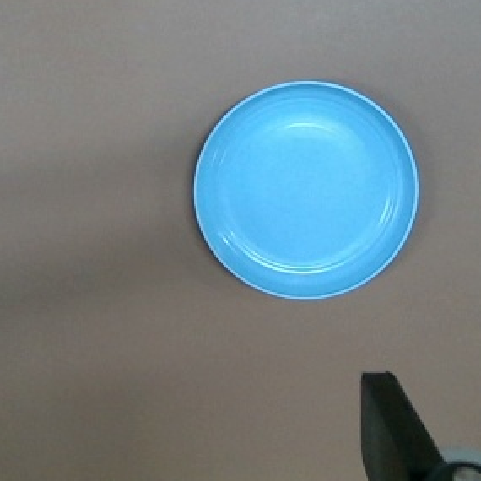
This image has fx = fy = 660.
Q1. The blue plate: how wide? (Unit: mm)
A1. Just about 197 millimeters.

